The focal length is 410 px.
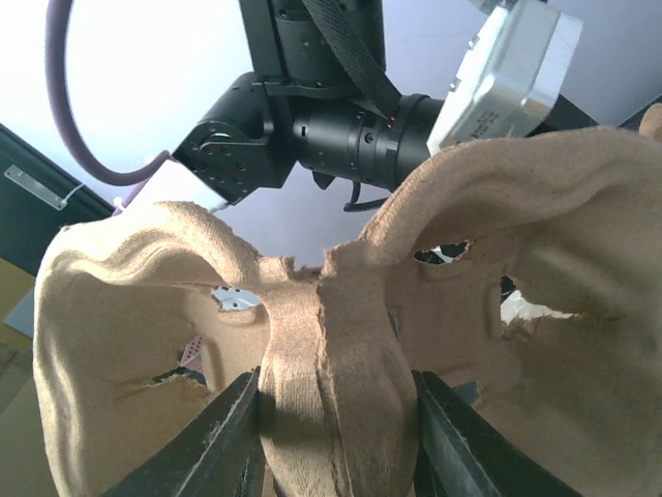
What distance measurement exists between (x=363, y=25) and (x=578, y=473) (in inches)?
7.86

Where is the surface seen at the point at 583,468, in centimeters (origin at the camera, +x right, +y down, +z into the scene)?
(8.0, 6.8, 12.5)

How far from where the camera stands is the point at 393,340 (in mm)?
87

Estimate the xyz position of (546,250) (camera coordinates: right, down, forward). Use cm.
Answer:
(6.8, 0.0, 12.5)

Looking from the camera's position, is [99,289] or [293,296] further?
[99,289]

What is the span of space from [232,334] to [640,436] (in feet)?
0.423

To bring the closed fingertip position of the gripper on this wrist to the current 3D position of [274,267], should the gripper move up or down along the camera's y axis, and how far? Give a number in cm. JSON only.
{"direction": "up", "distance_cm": 3.0}

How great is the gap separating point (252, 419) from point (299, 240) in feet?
2.323

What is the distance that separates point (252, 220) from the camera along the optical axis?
29.91 inches

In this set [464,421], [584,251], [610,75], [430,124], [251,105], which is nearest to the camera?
[464,421]

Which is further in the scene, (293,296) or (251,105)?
(251,105)

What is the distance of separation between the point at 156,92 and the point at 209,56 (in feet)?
0.332

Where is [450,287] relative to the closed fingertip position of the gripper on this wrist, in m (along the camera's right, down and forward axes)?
(0.035, -0.022, 0.030)

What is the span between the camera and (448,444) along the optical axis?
0.068 meters

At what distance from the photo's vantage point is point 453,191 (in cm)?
8.2

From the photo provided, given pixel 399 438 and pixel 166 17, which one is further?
pixel 166 17

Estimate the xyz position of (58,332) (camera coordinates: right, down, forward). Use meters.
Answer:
(-0.080, 0.025, 0.119)

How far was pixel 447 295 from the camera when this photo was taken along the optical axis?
0.412 ft

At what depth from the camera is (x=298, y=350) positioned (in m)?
0.084

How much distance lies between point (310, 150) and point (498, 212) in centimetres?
16.8

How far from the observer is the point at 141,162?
0.676 meters

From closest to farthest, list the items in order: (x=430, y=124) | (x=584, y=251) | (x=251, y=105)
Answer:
1. (x=584, y=251)
2. (x=430, y=124)
3. (x=251, y=105)

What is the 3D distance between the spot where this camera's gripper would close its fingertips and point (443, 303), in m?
0.048

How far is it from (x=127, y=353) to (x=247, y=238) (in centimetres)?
65.7

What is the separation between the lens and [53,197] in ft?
2.217

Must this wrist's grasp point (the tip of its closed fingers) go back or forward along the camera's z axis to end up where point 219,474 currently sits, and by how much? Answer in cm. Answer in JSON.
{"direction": "back", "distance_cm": 3.1}

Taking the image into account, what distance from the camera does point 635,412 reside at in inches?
4.83
